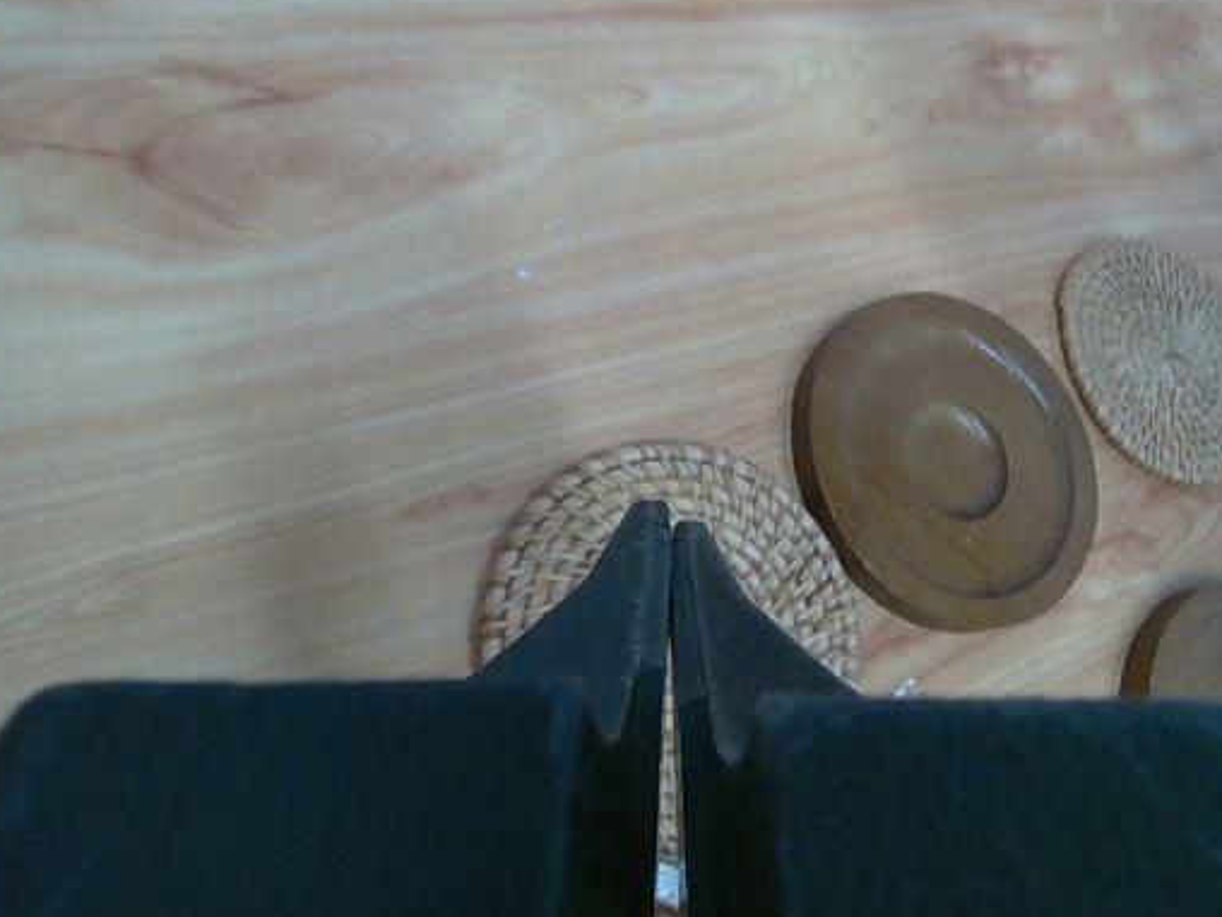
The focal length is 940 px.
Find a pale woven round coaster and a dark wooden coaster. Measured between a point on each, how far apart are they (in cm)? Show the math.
Pale woven round coaster: pixel (1158, 352), depth: about 35.3 cm
Dark wooden coaster: pixel (939, 436), depth: about 29.8 cm
Difference in the image plane: about 10.3 cm
Depth difference = 35.3 - 29.8 = 5.5 cm
Total distance = sqrt(difference in the image plane^2 + depth difference^2) = sqrt(10.3^2 + 5.5^2) = 11.7 cm
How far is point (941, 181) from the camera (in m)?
0.344
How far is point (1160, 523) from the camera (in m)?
0.333
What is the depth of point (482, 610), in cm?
23.2
